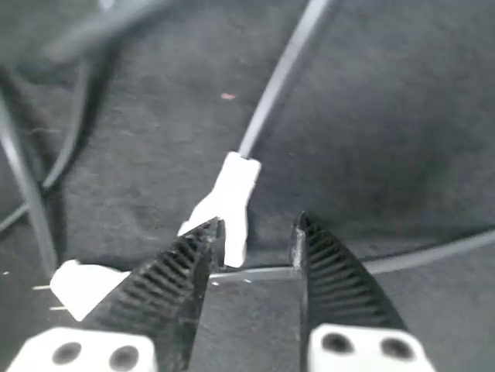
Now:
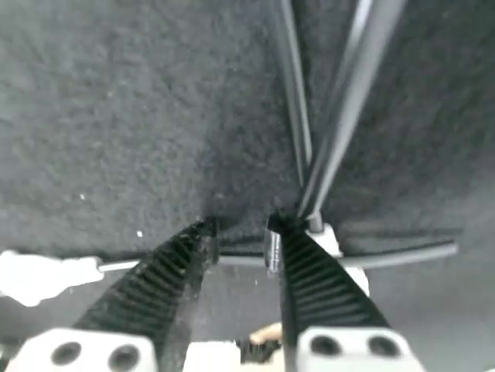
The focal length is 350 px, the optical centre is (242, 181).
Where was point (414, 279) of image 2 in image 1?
[460, 357]
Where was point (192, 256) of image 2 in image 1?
on the gripper
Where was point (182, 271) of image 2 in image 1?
on the gripper
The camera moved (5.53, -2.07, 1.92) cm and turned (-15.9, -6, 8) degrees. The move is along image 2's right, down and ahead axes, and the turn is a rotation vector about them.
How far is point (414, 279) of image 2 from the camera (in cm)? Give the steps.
Match in image 1: (460, 357)
Lens distortion: small
Corrected for the turn = (460, 357) rotated by (15.9, 6, -8) degrees = (509, 223)
Parallax in x = 509 − 414 = 95 px
Pixels from centre = 509 − 242 = 267 px
Depth = (focal length × move right − pixels from centre × move ahead) ÷ parallax = (350 × 5.53 − 267 × 1.92) ÷ 95 = (1935.5 − 512.64) ÷ 95 = 1422.86 ÷ 95 = 15.0 cm
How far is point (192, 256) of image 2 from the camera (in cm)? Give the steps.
Match in image 1: it moves with the camera, so can't triangulate
Depth ≈ 10.7 cm
